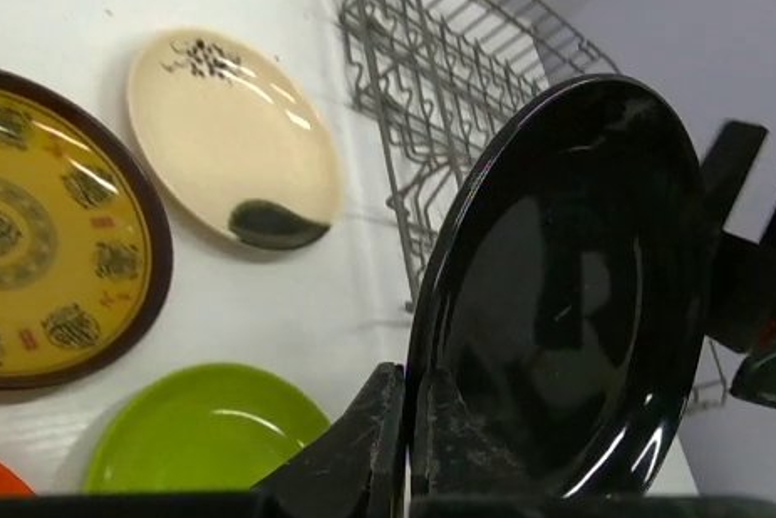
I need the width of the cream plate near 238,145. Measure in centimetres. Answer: 14.7 cm.
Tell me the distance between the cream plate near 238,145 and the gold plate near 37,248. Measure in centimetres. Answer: 14.9 cm.
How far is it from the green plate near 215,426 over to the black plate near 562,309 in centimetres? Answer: 20.4 cm.
